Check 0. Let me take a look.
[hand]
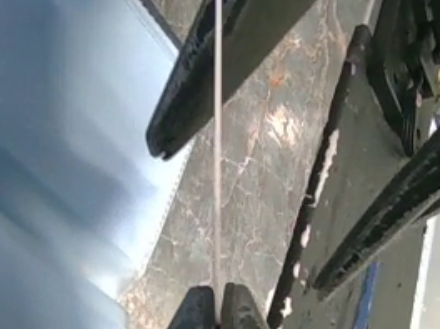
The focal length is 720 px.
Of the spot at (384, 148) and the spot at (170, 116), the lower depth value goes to the spot at (170, 116).
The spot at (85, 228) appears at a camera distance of 7 inches.
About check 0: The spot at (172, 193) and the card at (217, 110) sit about 2 inches from each other.
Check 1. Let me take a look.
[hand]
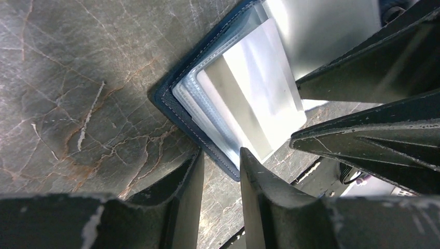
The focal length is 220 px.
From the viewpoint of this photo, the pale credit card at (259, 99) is 6 inches away.
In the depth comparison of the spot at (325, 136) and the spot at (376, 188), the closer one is the spot at (325, 136).
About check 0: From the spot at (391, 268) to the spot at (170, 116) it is 9 inches.
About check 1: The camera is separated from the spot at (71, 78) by 4 inches.
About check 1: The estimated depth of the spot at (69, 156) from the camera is 4 inches.
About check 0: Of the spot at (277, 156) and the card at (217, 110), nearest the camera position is the card at (217, 110).
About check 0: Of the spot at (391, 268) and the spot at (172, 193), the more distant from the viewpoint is the spot at (391, 268).
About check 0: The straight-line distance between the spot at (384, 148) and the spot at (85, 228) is 9 inches.
